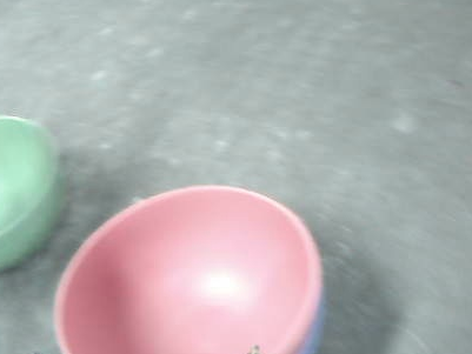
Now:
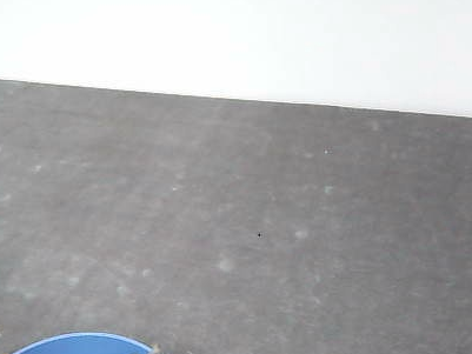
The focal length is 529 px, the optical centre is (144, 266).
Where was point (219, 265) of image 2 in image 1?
[395, 123]
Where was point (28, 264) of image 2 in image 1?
[175, 127]
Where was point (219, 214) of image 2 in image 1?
[405, 58]
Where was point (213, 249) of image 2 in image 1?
[391, 104]
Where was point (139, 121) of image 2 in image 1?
out of view
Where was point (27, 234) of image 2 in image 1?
[175, 93]
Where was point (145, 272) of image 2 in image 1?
[302, 134]
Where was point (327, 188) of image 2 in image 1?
out of view
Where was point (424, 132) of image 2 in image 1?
out of view
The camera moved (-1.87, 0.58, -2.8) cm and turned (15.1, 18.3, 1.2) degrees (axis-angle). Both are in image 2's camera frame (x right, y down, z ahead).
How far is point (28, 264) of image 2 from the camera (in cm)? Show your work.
Same point in image 1: (175, 127)
Lens distortion: small
Without the rotation = (175, 127) rotated by (-15.1, -18.3, -1.2) degrees = (2, 270)
Shift in x = 2 - 28 = -26 px
Pixels from centre = 2 - 144 = -142 px
Depth = (focal length × move right - pixels from centre × move ahead) / shift = (529 × (-1.87) - (-142) × (-2.8)) / (-26) = (-989.23 - 397.6) / (-26) = -1386.83 / (-26) = 53.3 cm
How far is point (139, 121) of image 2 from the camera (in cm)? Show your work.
Same point in image 1: out of view, so can't triangulate
Depth by eye ≈ 72.6 cm
